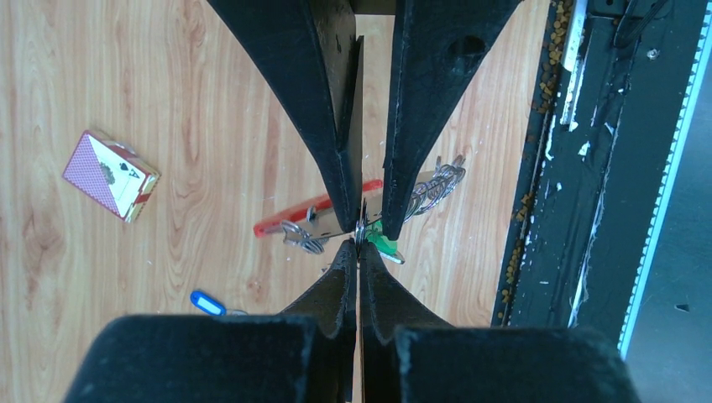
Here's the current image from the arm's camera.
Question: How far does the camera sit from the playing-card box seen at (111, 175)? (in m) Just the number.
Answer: 0.40

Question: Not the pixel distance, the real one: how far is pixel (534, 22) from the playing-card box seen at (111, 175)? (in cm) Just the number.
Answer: 48

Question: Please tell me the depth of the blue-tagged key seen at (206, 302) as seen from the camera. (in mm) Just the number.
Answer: 429

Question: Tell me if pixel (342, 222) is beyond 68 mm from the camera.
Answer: Yes

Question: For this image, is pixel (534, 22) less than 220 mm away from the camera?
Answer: No

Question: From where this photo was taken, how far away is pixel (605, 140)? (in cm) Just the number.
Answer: 36

